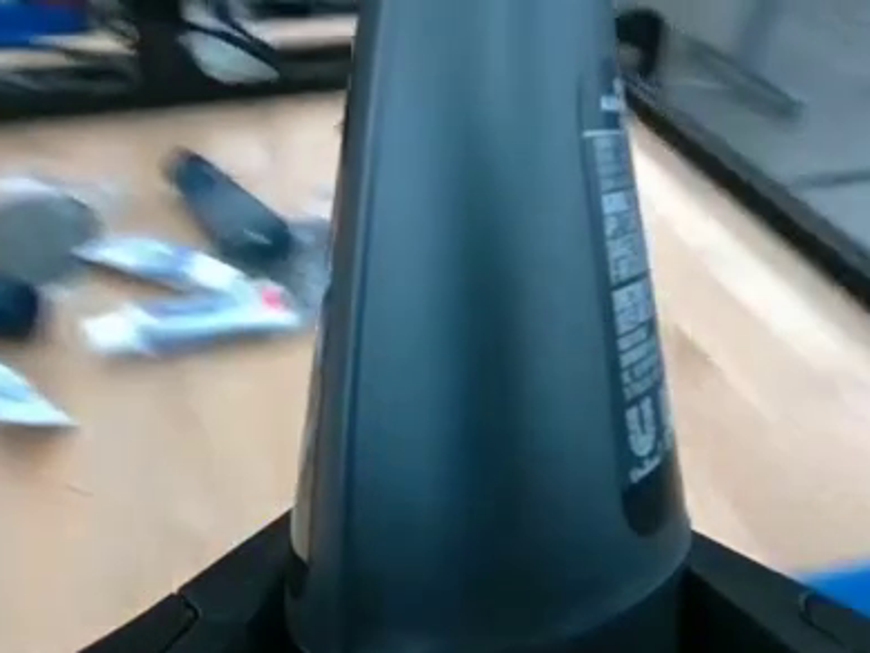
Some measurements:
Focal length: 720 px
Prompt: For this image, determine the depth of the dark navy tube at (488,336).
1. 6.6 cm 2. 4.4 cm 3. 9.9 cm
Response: 1.

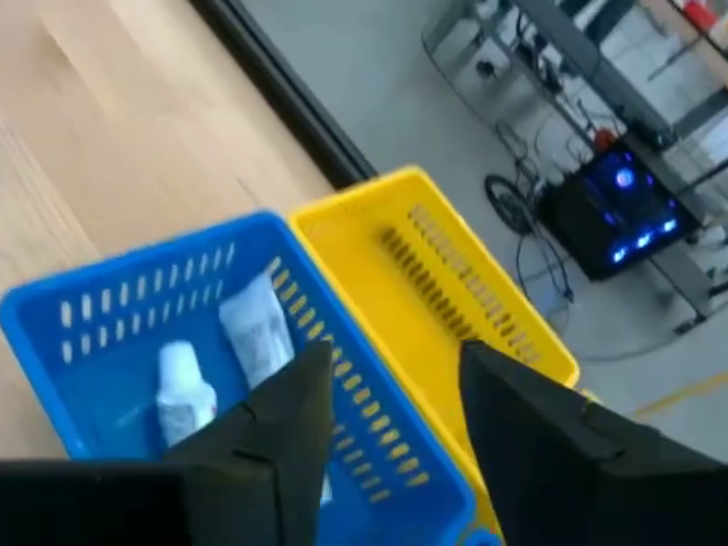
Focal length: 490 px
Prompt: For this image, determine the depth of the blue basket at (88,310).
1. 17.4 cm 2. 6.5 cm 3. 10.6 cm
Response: 1.

